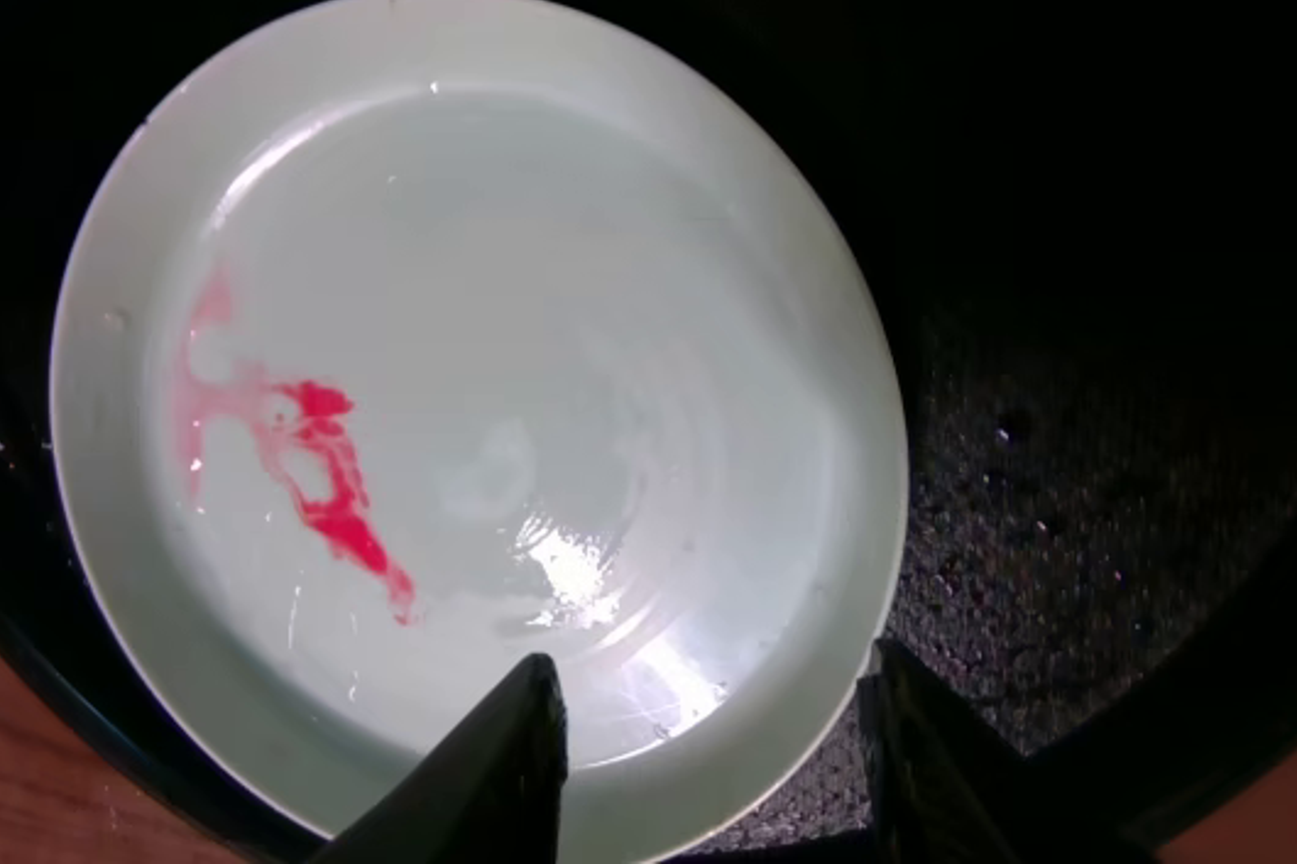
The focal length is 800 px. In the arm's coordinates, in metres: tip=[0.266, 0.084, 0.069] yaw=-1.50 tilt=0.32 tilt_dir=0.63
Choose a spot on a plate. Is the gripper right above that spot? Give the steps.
Plate: at (473, 400)
Where the gripper would land: (753, 539)
Gap right in the picture ≈ -0.060 m
Gap up in the picture ≈ 0.027 m
Picture right, in the arm's axes = (cos(yaw), sin(yaw)) = (cos(-1.50), sin(-1.50)) = (0.071, -0.997)
Picture up, in the arm's axes = (-sin(yaw), cos(yaw)) = (0.997, 0.071)
Move = gap right × picture right + gap up × picture up = -0.060 × (0.071, -0.997) + 0.027 × (0.997, 0.071) = (0.023, 0.062) m
Target = tip + move = (0.266, 0.084) + (0.023, 0.062) = (0.289, 0.146) m
Distance to move = √(0.023² + 0.062²) = 0.066 m
Lined up (within 0.02 m)? 0.066 ≥ 0.02, so no
